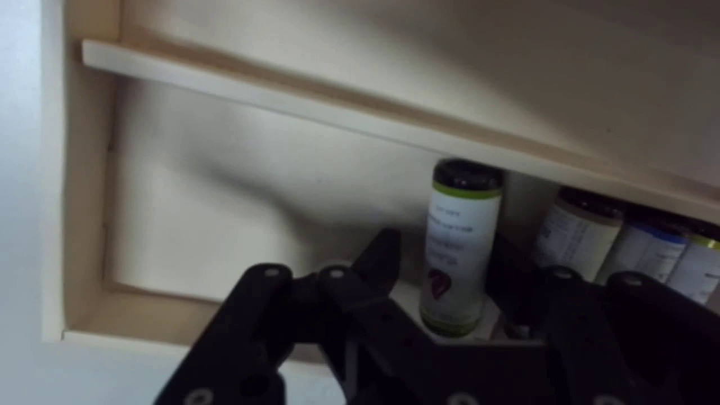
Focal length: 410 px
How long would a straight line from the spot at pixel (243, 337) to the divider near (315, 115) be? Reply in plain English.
Straight-line distance, the spot at pixel (243, 337) to the divider near (315, 115): 2.7 in.

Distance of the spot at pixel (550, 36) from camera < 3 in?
no

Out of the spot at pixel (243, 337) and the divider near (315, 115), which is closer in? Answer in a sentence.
Of the spot at pixel (243, 337) and the divider near (315, 115), nearest the camera position is the spot at pixel (243, 337).

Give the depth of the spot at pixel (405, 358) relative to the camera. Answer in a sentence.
The range from the camera to the spot at pixel (405, 358) is 3.2 in.

